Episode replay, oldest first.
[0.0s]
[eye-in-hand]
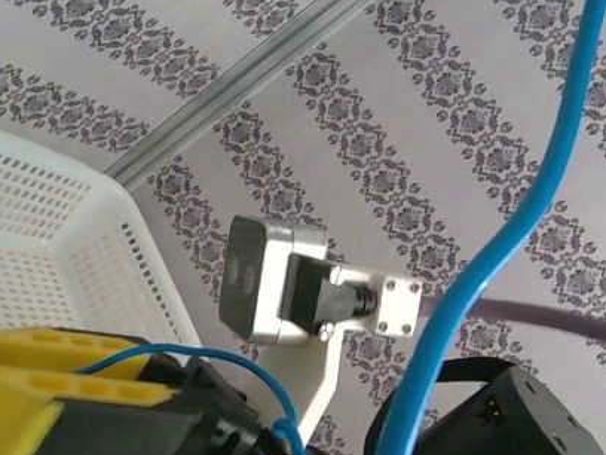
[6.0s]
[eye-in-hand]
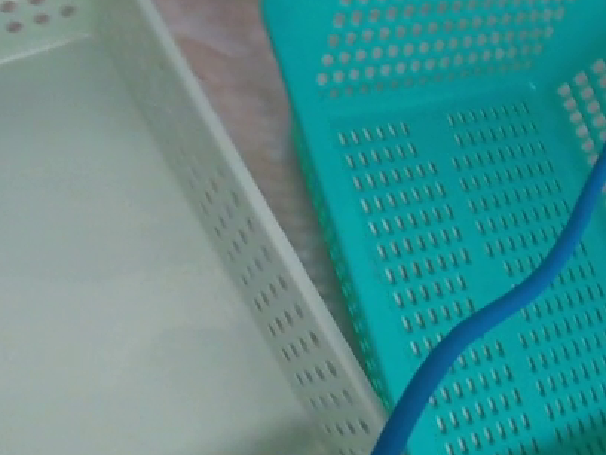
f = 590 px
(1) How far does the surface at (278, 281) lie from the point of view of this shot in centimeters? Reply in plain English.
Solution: It's roughly 26.9 cm from the lens.
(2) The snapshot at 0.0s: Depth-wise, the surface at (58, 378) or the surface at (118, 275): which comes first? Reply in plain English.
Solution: It's the surface at (58, 378).
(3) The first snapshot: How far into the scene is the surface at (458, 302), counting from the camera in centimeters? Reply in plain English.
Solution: Roughly 6.7 cm.
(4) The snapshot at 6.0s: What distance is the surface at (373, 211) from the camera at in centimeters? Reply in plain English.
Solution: 36.2 cm, roughly.
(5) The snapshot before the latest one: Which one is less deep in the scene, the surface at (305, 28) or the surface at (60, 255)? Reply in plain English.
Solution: Looks like the surface at (60, 255).
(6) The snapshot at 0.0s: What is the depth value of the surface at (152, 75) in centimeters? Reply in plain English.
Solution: Looks like 76.0 cm.
